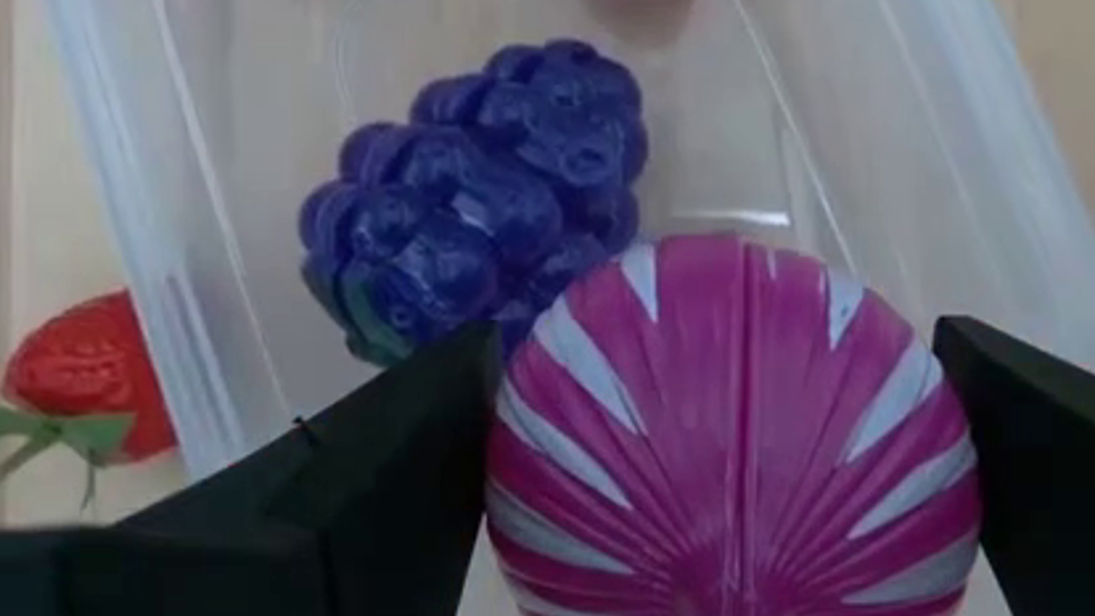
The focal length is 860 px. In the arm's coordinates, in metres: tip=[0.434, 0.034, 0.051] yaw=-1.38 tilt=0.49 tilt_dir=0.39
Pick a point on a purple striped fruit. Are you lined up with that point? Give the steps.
Purple striped fruit: at (728, 456)
Where the gripper would land: (716, 353)
Offset right in the picture ≈ 0.001 m
Offset up in the picture ≈ -0.008 m
Picture right, in the arm's axes = (cos(yaw), sin(yaw)) = (cos(-1.38), sin(-1.38)) = (0.190, -0.982)
Picture up, in the arm's axes = (-sin(yaw), cos(yaw)) = (0.982, 0.190)
Move = offset right * picture right + offset up * picture up = 0.001 * (0.190, -0.982) + (-0.008) * (0.982, 0.190) = (-0.008, -0.003) m
Target = tip + move = (0.434, 0.034) + (-0.008, -0.003) = (0.426, 0.031) m
Length of the move = sqrt((-0.008)^2 + (-0.003)^2) = 0.009 m
Lined up (within 0.02 m)? 0.009 < 0.02, so yes
